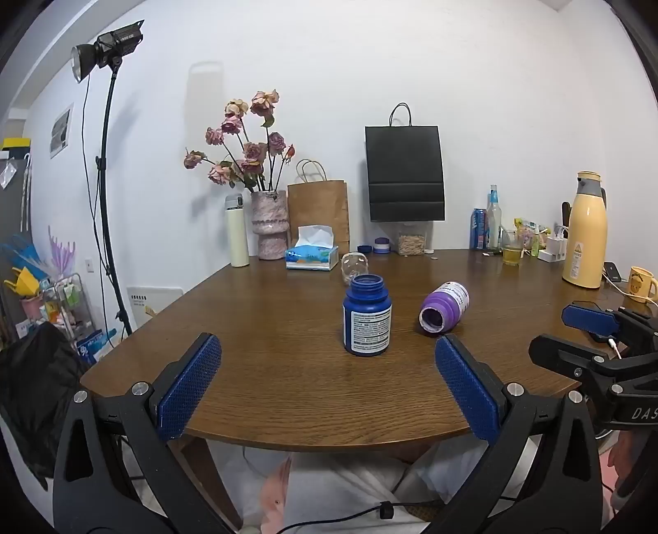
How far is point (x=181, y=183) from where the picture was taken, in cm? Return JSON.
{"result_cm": 91.5}
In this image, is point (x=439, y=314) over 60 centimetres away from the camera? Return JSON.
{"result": false}
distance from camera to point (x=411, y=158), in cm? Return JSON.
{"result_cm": 73.0}
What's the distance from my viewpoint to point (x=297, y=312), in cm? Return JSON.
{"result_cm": 45.2}
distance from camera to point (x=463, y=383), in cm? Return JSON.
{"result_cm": 7.8}
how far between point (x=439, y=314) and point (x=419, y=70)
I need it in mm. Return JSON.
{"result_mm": 952}
